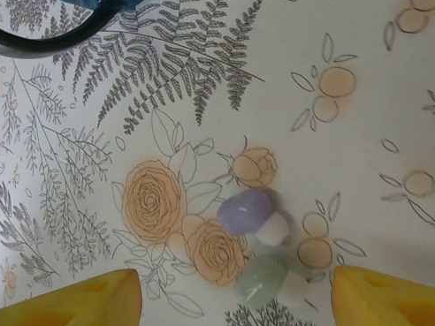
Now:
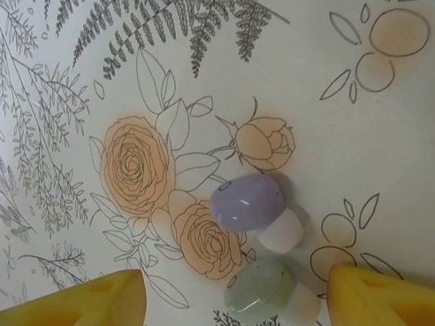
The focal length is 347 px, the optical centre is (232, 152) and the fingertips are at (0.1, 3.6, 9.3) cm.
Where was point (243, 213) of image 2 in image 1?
[242, 217]
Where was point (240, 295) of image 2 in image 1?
[244, 287]
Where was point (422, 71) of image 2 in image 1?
[355, 105]
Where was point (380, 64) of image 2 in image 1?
[328, 103]
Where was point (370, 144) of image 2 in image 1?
[329, 158]
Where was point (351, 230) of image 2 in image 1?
[324, 223]
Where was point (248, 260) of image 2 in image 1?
[249, 261]
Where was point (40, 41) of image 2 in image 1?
[68, 110]
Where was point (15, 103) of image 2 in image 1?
[43, 163]
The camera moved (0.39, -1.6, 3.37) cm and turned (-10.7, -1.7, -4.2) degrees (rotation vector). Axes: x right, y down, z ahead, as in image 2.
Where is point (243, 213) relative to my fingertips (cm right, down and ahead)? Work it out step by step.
In image 1: (242, 217)
Lens distortion: small
With the camera's turn undone = (242, 217) rotated by (10.7, 1.7, 4.2) degrees = (250, 152)
Disparity in y = 152 - 213 = -61 px
Pixels from centre = 152 - 152 = 0 px
Depth = (focal length × move down - pixels from centre × move ahead) / disparity = (347 × (-1.6) - 0 × 3.37) / (-61) = (-555.2 - 0) / (-61) = -555.2 / (-61) = 9.1 cm
Right of the camera = (x - centre x) × depth / focal length = (243 - 232) × 9.1 / 347 = 0.3 cm
Down from the camera = (y - centre y) × depth / focal length = (213 - 152) × 9.1 / 347 = 1.6 cm
Offset = (right, down, depth) - fingertips = (0.3, 1.6, 9.1) - (0.1, 3.6, 9.3) = (0.2, -2.0, -0.2) cm
Between the fingers? no
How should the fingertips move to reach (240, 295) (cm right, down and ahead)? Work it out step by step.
In image 1: (244, 287)
Lens distortion: small
With the camera's turn undone = (244, 287) rotated by (10.7, 1.7, 4.2) degrees = (246, 218)
Disparity in y = 218 - 295 = -77 px
Pixels from centre = 218 - 152 = 66 px
Depth = (focal length × move down - pixels from centre × move ahead) / disparity = (347 × (-1.6) - 66 × 3.37) / (-77) = (-555.2 - 222.42) / (-77) = -777.62 / (-77) = 10.1 cm
Right of the camera = (x - centre x) × depth / focal length = (240 - 232) × 10.1 / 347 = 0.2 cm
Down from the camera = (y - centre y) × depth / focal length = (295 - 152) × 10.1 / 347 = 4.2 cm
Offset = (right, down, depth) - fingertips = (0.2, 4.2, 10.1) - (0.1, 3.6, 9.3) = (0.1, 0.6, 0.8) cm
Between the fingers? yes
